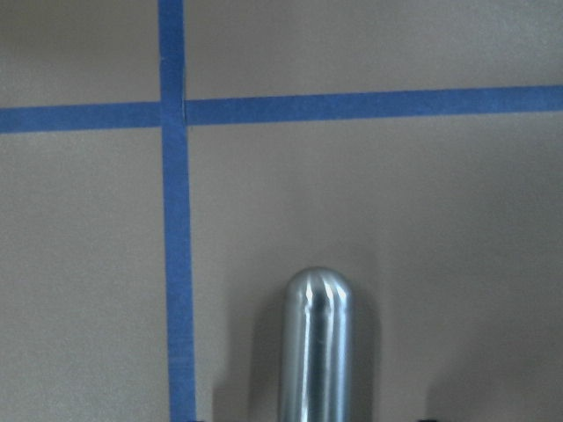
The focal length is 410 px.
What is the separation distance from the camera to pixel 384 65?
0.509ft

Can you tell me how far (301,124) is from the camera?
155 millimetres

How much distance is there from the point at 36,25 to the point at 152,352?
0.14 m

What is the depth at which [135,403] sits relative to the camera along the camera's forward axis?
155 millimetres

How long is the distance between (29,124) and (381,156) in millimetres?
136

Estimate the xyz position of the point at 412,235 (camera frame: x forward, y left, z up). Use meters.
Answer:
(0.154, -0.049, -0.008)

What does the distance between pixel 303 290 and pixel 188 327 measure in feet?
0.16

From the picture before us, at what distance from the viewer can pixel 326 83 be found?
0.510 ft

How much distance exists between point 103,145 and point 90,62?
3.3 cm

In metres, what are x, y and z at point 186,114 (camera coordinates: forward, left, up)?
(0.157, 0.037, 0.038)

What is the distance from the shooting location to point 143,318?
15.5 centimetres

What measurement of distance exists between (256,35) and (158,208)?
0.08m

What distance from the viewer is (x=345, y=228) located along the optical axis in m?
0.15

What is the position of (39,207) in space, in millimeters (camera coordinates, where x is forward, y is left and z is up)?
(157, 93, 2)

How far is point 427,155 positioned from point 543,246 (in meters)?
0.06

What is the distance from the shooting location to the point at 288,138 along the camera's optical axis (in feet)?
0.51

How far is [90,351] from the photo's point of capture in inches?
6.12

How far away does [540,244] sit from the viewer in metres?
0.15
